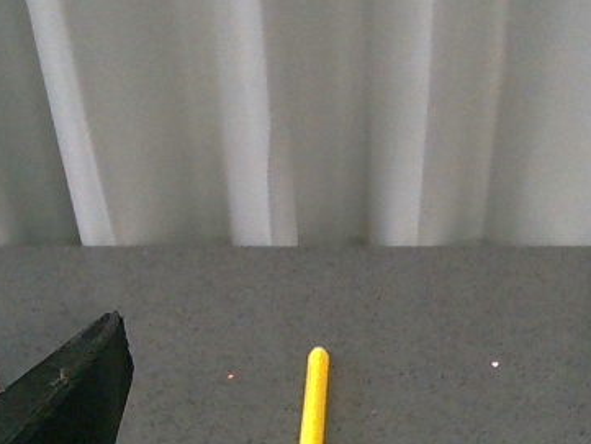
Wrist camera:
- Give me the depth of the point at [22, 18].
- About 596 mm
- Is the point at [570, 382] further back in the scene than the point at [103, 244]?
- No
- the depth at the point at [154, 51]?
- About 600 mm
